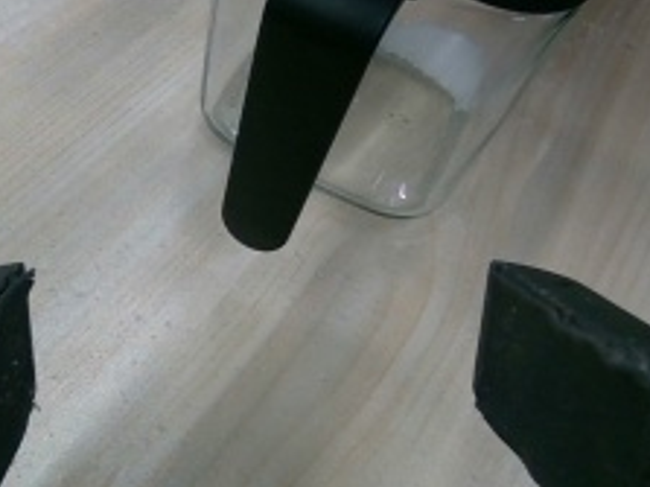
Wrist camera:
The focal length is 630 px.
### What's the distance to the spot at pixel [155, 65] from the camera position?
~0.184 m

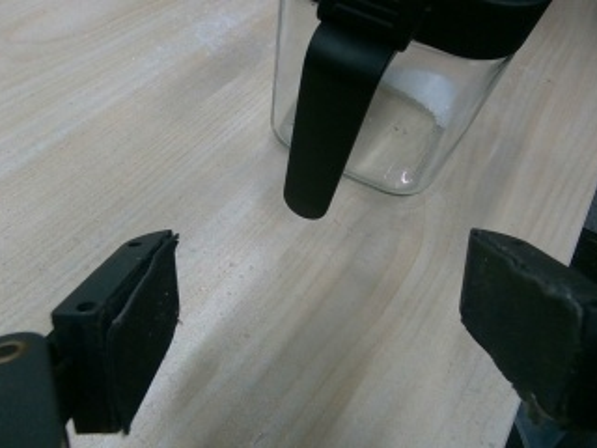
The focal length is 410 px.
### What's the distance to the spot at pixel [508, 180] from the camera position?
~0.177 m

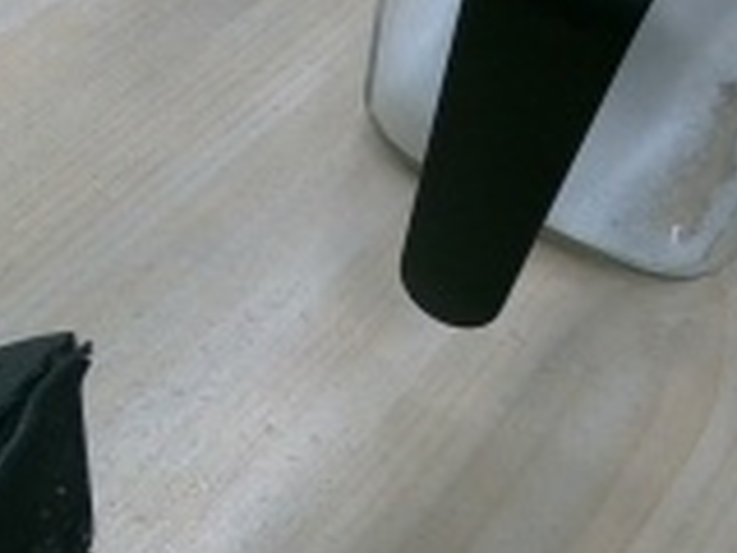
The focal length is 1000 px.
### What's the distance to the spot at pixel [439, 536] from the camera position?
~0.139 m

